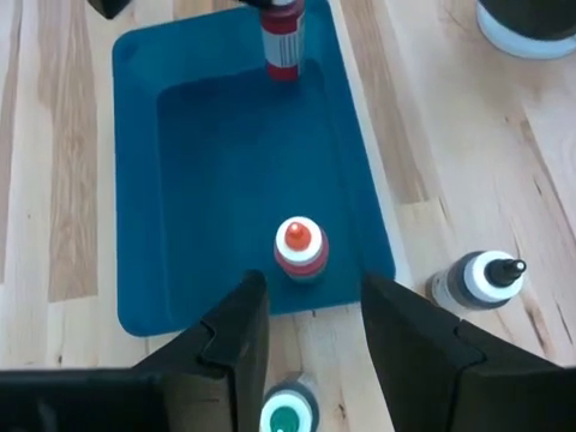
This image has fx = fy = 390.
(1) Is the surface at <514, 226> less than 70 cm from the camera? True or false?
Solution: True
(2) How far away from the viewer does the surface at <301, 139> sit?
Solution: The depth is 35.5 cm.
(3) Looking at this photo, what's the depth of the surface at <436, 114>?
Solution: 35.1 cm, roughly.
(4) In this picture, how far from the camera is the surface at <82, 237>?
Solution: 34.8 cm.
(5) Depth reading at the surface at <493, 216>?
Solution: The depth is 31.9 cm.
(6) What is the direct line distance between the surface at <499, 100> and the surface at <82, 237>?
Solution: 39.6 cm or so.
